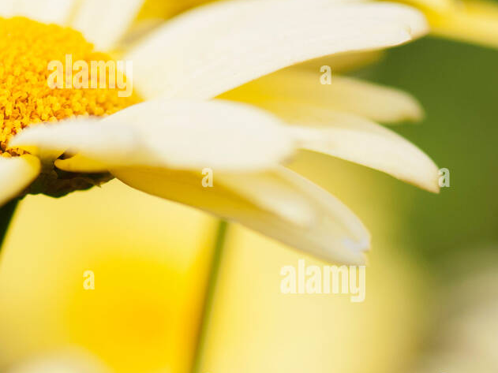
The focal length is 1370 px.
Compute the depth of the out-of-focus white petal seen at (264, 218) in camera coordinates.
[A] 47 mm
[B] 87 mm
B
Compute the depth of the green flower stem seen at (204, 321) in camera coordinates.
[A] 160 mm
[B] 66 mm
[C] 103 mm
C
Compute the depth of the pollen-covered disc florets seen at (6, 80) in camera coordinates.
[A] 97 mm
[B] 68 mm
A
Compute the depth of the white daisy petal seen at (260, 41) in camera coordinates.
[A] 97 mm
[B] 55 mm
A
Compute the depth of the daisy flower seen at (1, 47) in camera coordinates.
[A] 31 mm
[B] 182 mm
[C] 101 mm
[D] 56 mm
C
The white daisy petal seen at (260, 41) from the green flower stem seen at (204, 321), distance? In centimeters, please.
2.2 cm
